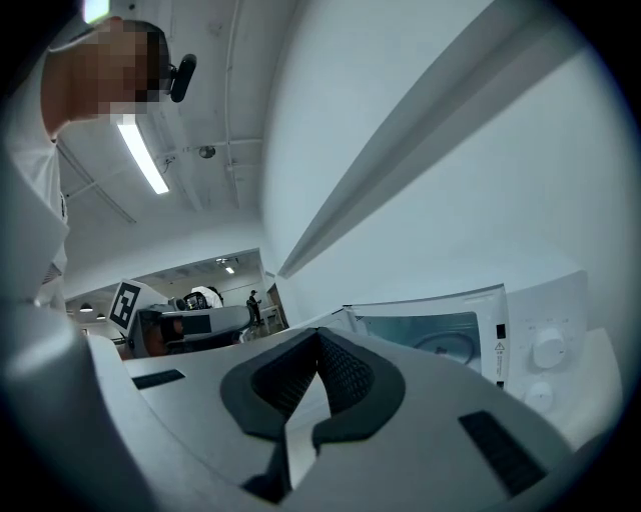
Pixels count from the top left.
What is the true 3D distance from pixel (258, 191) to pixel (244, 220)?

0.74 metres.

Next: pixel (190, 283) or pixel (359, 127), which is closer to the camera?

Pixel (359, 127).

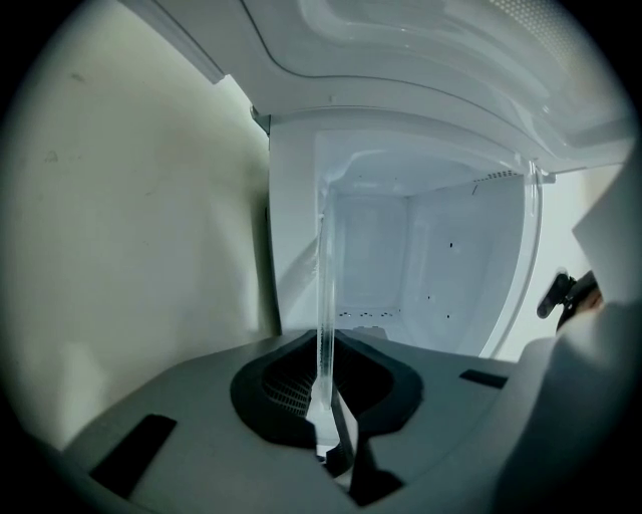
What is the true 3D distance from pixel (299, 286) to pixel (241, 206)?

0.06 metres.

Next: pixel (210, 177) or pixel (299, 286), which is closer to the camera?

Pixel (210, 177).

